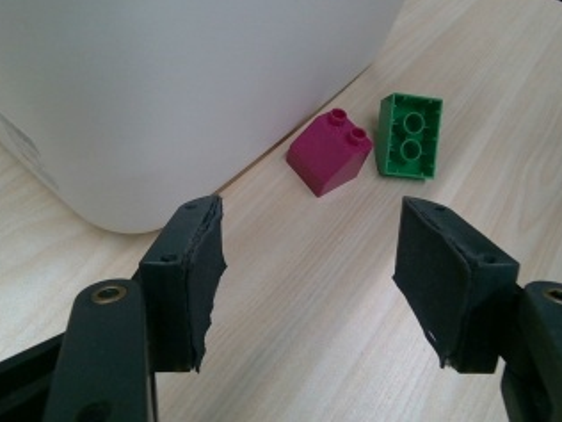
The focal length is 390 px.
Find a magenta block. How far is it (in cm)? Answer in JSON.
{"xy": [329, 150], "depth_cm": 20.9}
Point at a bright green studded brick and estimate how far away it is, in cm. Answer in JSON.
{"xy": [411, 113], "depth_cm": 22.9}
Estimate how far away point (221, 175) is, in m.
0.192
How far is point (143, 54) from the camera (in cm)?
10.8
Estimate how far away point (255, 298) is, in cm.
18.2
